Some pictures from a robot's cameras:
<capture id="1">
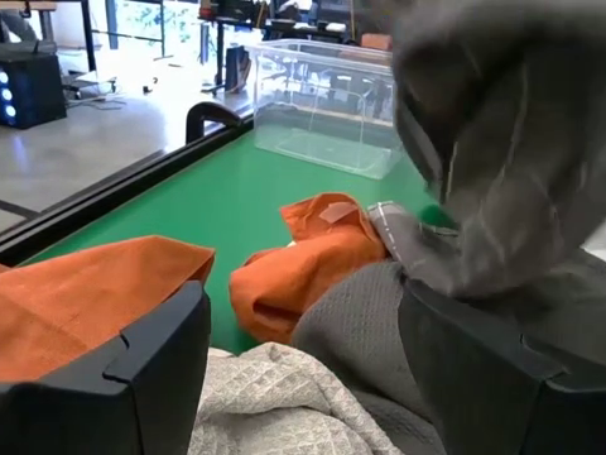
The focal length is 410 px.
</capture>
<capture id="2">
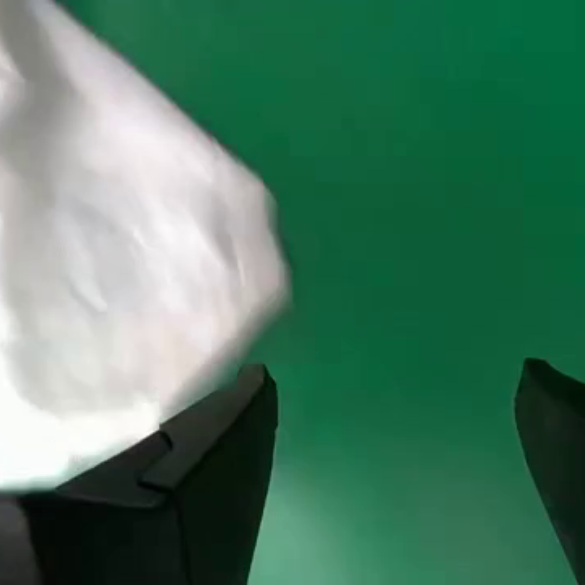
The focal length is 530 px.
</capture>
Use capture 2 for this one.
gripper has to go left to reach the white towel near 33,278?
Yes.
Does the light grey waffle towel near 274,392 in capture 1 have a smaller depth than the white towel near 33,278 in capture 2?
No.
